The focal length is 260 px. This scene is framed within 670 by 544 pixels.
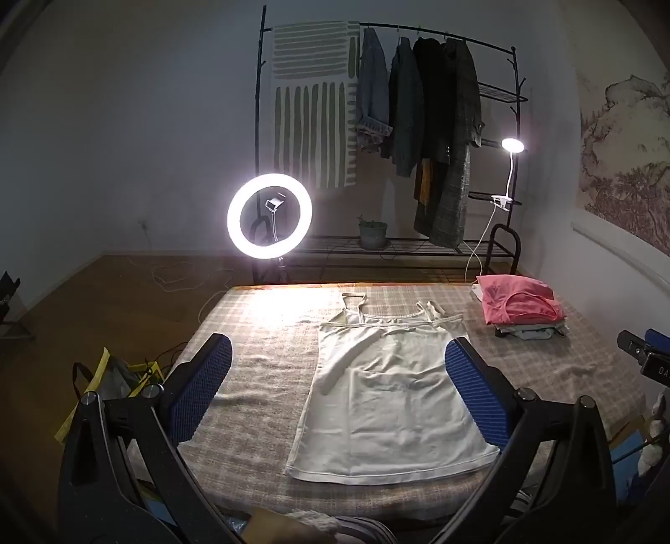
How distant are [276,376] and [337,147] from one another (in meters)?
1.034

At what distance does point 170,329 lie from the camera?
1.044 meters

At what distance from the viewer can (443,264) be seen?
166.2cm

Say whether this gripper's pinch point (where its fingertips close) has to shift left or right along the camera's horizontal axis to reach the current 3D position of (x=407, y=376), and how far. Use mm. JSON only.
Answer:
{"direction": "right", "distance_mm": 133}

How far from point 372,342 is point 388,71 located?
1123 mm

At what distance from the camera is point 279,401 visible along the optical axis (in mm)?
401

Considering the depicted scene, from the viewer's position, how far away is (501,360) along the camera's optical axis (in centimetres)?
45.0

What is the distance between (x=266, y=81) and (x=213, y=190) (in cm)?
89.7

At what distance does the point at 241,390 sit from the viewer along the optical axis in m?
0.425

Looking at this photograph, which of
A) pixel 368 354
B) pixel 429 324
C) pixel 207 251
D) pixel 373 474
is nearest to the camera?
pixel 373 474

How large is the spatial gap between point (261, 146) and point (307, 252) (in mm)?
604

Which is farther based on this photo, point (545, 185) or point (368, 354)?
point (545, 185)

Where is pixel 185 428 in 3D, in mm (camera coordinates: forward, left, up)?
(63, 52, -57)

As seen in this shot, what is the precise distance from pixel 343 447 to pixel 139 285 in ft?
5.769

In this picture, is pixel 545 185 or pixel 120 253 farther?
pixel 120 253

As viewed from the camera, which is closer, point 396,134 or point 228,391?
point 228,391

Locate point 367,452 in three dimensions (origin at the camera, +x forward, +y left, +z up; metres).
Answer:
(0.301, -0.046, -0.280)

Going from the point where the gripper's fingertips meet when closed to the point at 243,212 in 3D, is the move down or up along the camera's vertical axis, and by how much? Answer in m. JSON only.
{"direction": "up", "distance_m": 0.173}

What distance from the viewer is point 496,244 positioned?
4.669 feet

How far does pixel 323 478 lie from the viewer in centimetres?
26.0

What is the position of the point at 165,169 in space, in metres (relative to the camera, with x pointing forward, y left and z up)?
(1.569, 1.323, 0.722)

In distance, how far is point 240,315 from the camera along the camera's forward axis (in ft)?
2.151

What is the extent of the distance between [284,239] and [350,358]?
1.347 ft

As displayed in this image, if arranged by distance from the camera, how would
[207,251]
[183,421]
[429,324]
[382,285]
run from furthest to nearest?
[207,251] > [382,285] > [429,324] > [183,421]

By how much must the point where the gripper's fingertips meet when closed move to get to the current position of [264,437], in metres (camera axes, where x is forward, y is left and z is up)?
(0.201, 0.115, -0.247)

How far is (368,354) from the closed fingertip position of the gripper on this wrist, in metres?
0.417

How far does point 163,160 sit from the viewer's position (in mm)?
1543
